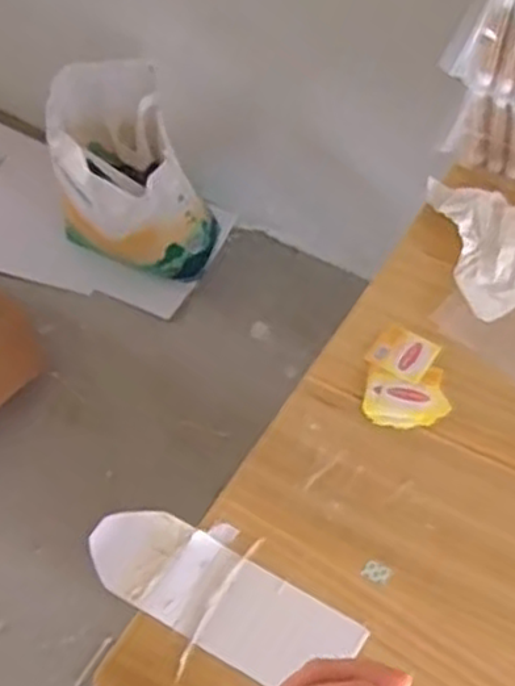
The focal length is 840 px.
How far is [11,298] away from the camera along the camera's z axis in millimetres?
1712

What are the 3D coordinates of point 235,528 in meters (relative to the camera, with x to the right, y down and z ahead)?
(-0.015, 0.129, 0.572)

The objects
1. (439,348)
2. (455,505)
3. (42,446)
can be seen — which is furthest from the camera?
(42,446)

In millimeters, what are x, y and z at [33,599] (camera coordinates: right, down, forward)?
(-325, 371, 1186)

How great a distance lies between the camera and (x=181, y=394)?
145.5 centimetres

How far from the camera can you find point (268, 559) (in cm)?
55.4

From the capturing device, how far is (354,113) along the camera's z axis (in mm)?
1628

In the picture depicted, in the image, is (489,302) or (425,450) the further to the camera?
(489,302)

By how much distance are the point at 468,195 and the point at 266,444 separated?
0.286m

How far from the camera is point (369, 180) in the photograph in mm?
1646

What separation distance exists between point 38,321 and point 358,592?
3.923 feet

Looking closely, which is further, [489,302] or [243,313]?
[243,313]

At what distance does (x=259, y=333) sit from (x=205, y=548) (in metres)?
0.985

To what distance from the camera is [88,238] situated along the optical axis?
63.13 inches

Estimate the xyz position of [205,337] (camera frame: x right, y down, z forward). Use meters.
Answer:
(-0.093, -0.006, 1.557)

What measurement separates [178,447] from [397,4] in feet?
2.730

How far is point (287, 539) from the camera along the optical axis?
0.566m

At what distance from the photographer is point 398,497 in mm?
585

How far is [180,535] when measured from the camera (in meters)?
0.561

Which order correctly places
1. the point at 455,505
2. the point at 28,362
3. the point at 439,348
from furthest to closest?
the point at 28,362
the point at 439,348
the point at 455,505

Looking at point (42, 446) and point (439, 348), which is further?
point (42, 446)

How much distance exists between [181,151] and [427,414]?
3.904ft

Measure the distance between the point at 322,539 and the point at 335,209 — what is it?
1.181 m
